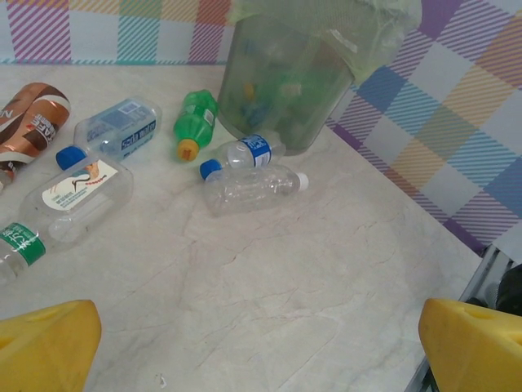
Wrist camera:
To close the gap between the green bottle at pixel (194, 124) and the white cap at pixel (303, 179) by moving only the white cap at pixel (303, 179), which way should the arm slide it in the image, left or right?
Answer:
Left
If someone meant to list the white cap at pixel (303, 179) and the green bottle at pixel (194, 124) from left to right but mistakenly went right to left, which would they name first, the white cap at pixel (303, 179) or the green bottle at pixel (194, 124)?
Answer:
The white cap
